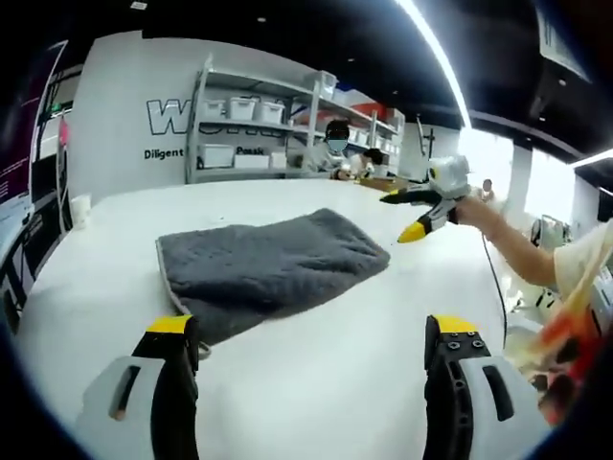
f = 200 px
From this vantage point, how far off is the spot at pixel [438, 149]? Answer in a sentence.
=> The spot at pixel [438, 149] sits 4514mm from the camera.
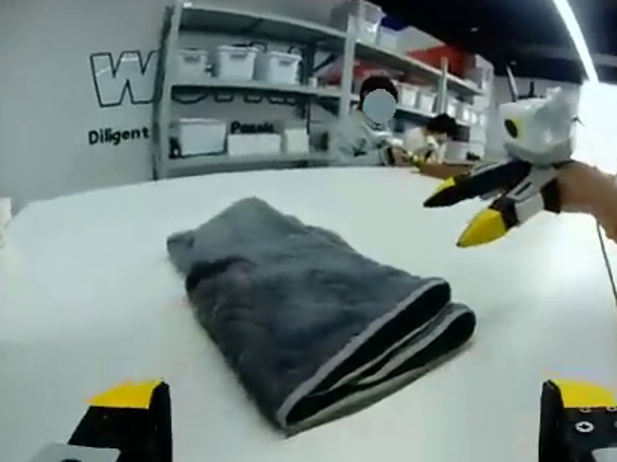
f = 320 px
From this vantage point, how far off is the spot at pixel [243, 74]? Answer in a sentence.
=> The spot at pixel [243, 74] sits 2050mm from the camera.
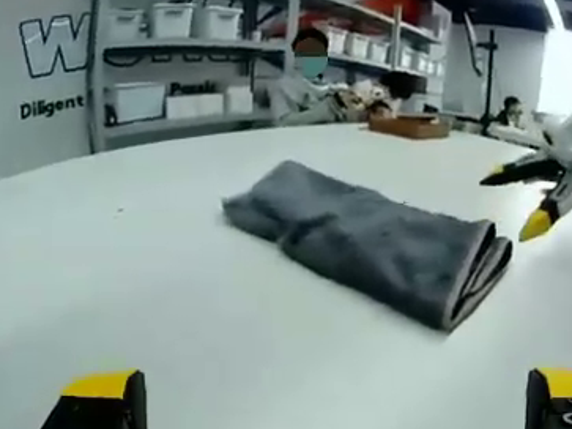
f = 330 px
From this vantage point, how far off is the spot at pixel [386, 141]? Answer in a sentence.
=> The spot at pixel [386, 141] sits 1176mm from the camera.
